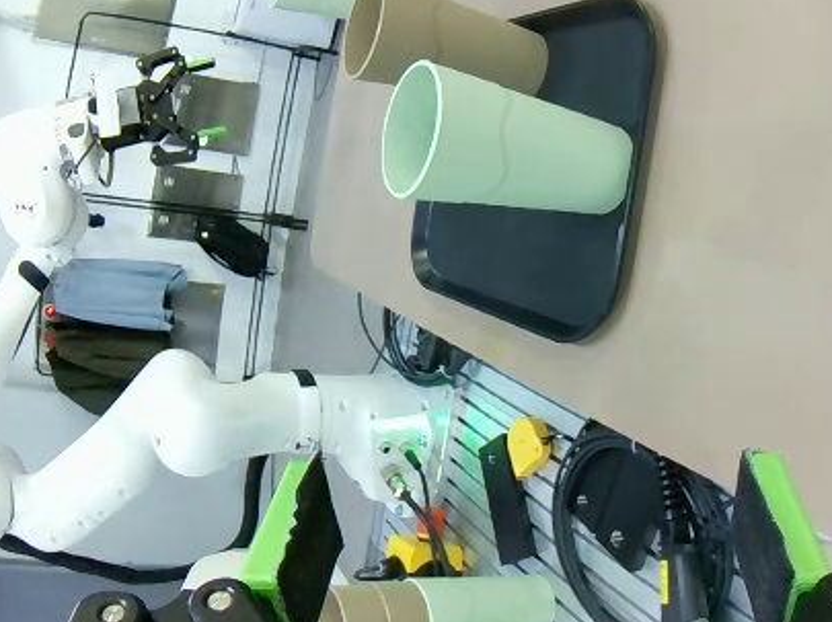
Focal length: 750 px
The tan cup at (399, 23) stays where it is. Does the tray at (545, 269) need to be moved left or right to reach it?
left
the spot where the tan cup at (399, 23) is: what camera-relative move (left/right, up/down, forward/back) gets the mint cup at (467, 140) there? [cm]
left 6.0 cm, then up 10.8 cm, then forward 10.2 cm
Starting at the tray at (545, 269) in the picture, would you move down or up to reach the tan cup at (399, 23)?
up
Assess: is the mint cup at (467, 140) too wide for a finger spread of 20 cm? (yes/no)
no
